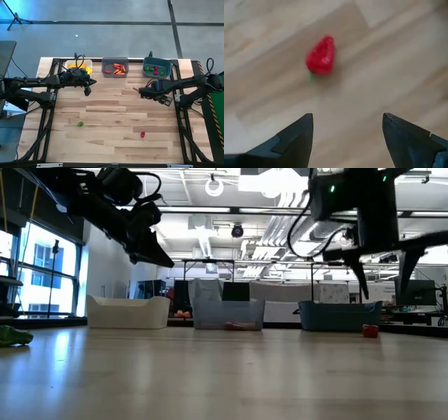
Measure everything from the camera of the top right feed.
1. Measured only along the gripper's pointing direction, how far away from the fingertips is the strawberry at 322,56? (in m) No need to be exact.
0.06 meters
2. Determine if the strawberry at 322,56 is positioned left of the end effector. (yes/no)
yes
